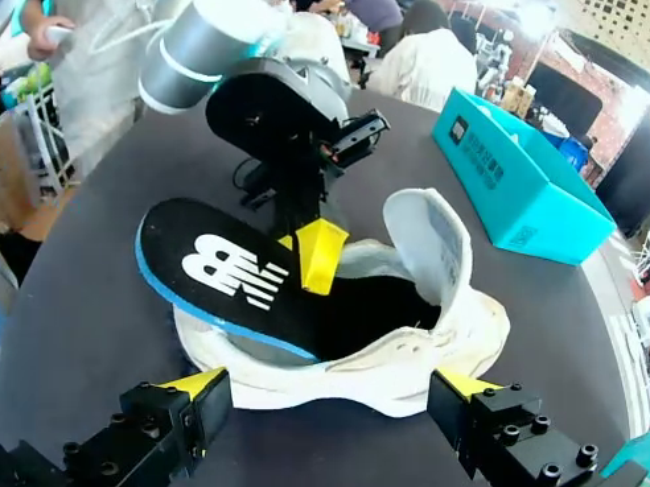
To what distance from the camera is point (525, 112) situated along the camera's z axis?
3933 millimetres

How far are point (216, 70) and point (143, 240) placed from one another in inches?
8.56

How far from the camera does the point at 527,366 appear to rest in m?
0.25

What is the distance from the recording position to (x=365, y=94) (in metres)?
0.71

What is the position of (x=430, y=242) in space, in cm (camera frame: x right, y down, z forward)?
(5.5, -0.1, 14.0)

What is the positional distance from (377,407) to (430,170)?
0.42 metres

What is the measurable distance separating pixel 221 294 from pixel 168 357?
5.48 inches

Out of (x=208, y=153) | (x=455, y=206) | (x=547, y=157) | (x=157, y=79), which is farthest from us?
(x=547, y=157)

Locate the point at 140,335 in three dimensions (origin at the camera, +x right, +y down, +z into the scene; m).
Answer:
(-0.164, 0.077, 0.197)

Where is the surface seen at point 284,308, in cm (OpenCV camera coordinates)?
(-2.0, 3.2, 13.7)

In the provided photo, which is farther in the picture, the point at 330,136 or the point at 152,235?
the point at 330,136

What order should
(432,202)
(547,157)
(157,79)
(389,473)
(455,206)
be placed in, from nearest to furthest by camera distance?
(432,202), (389,473), (157,79), (455,206), (547,157)

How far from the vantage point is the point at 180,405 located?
63 mm

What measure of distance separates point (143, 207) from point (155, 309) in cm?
14.7

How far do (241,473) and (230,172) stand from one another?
348mm

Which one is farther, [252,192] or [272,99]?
[252,192]

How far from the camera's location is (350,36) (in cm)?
189.4

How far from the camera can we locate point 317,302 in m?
0.16

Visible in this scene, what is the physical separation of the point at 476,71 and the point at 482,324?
1.25m

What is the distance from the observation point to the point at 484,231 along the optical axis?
1.295 feet

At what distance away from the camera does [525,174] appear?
316 mm

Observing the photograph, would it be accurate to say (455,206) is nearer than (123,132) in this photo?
Yes

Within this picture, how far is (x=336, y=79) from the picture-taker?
0.24m
